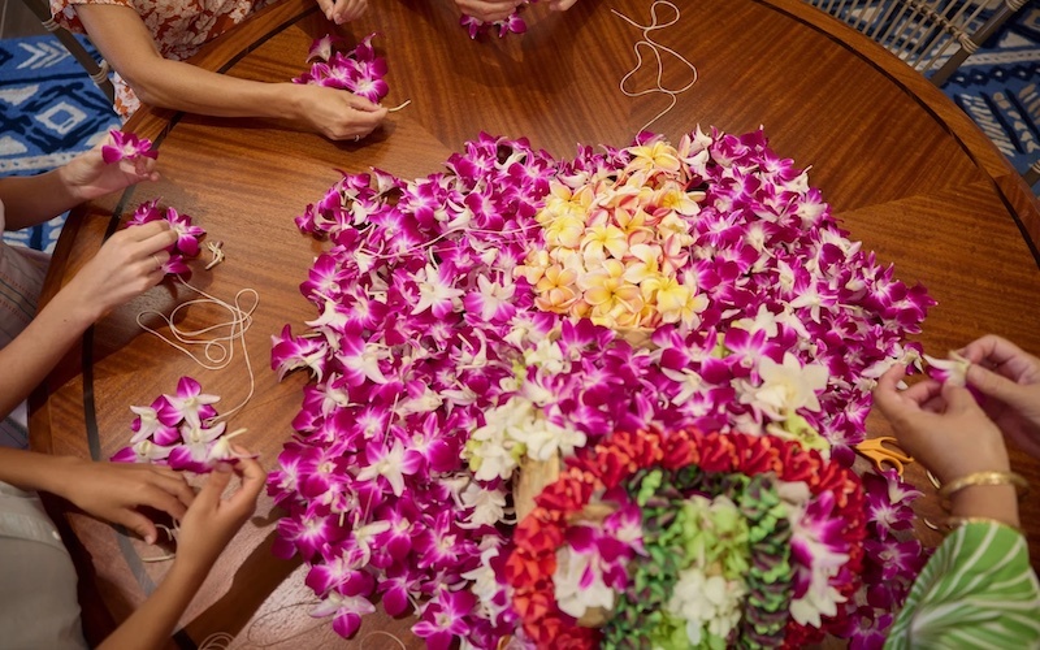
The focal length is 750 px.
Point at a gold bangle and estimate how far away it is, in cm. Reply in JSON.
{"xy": [986, 481], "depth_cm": 57.1}
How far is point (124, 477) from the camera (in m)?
0.632
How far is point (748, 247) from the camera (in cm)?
77.1
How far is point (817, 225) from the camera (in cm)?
81.2
